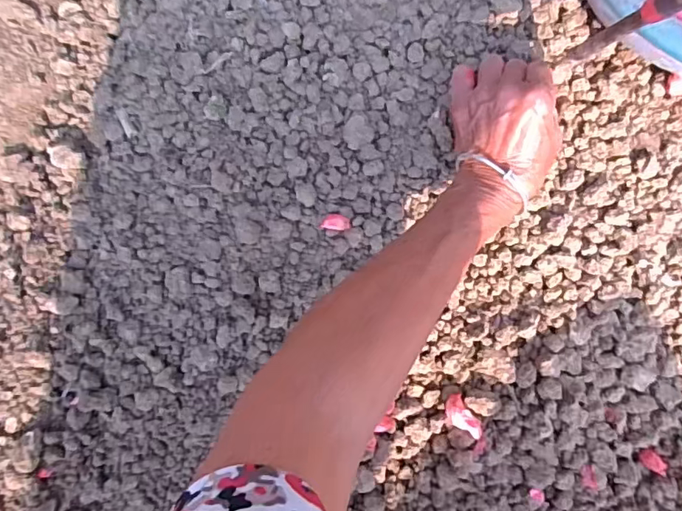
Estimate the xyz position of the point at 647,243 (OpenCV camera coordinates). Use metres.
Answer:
(0.257, -0.010, 0.416)

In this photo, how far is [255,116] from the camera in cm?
45.9

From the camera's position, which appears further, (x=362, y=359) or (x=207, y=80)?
(x=207, y=80)

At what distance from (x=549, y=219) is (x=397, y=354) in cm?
21.4

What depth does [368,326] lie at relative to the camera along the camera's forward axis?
27.9cm

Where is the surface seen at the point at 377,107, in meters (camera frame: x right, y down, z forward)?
(0.033, -0.131, 0.450)

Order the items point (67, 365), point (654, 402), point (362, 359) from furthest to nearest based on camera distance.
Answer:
point (67, 365), point (654, 402), point (362, 359)

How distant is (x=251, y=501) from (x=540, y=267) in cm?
31.2

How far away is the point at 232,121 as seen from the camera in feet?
1.50

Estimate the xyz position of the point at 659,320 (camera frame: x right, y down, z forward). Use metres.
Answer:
(0.269, 0.055, 0.422)

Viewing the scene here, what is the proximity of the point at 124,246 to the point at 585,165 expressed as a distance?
1.335 ft

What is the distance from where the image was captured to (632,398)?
1.346 feet

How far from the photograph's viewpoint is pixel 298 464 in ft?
0.71

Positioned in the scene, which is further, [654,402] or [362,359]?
[654,402]

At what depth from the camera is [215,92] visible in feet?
1.54

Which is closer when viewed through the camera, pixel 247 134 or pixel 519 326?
pixel 519 326

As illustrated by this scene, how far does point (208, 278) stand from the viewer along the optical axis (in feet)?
1.50

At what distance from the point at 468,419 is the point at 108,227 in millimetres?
358

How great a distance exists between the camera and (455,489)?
43.9 centimetres

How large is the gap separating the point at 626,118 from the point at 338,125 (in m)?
0.25

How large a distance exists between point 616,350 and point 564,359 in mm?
43

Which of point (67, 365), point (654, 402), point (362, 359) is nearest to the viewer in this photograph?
point (362, 359)

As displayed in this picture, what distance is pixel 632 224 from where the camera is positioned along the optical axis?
42.1 centimetres
